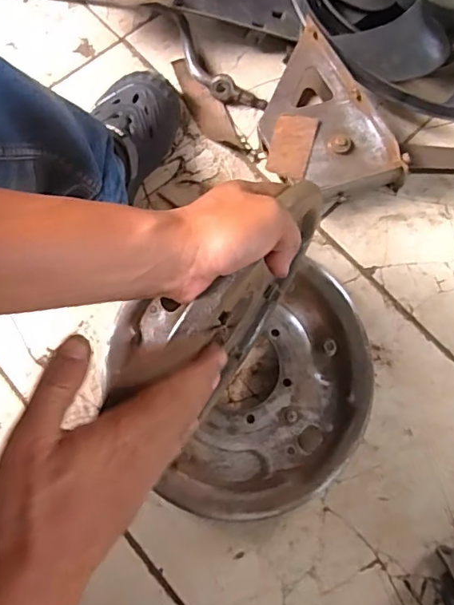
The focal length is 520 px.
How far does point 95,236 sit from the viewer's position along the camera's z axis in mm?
286

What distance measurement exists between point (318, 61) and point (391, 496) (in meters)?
0.526

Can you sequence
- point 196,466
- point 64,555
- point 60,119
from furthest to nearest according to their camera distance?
point 196,466, point 60,119, point 64,555

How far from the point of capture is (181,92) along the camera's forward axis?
717mm

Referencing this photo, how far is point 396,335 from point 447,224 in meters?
0.165

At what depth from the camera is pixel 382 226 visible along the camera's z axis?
678mm

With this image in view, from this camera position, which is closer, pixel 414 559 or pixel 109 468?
pixel 109 468

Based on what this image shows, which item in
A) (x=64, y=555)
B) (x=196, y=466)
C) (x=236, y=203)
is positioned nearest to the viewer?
(x=64, y=555)

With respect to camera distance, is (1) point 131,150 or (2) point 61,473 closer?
(2) point 61,473

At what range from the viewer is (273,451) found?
1.991 feet

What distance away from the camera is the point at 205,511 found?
58.6 cm

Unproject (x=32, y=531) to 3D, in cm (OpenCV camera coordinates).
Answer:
(-9.3, 10.7, 27.6)

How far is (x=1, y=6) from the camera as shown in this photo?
2.381 feet

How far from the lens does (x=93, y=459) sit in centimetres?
29.3

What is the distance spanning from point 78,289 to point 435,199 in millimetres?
548

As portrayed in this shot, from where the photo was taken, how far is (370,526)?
2.010ft

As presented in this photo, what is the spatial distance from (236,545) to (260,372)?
180mm

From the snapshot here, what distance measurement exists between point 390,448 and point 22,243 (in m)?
0.503

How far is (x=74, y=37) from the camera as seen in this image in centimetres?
72.5

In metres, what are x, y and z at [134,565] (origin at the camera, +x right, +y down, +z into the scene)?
(-0.096, 0.267, 0.607)

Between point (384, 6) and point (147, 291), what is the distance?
1.922ft

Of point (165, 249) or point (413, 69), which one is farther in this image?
point (413, 69)

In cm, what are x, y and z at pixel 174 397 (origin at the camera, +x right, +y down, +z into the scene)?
(-3.1, 5.3, 32.5)
